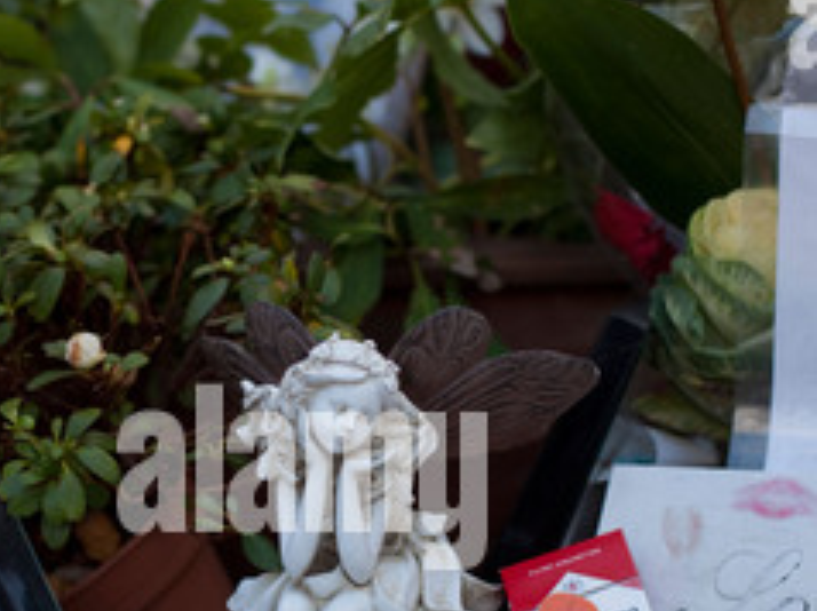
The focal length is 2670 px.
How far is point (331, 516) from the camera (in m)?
1.05
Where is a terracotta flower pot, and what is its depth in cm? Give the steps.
Location: (156, 602)
Edges: (63, 609), (228, 595)
Span in pixels = √((228 - 63)² + (609 - 595)²) = 166 px
Actual span ≈ 7.4 cm
Distance from the camera = focal length × actual span / span in pixels = 2670 × 7.4 / 166 = 119.0 cm
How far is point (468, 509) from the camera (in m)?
1.12
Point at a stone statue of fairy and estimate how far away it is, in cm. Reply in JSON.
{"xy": [365, 502], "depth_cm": 105.2}
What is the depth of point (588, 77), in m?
1.21
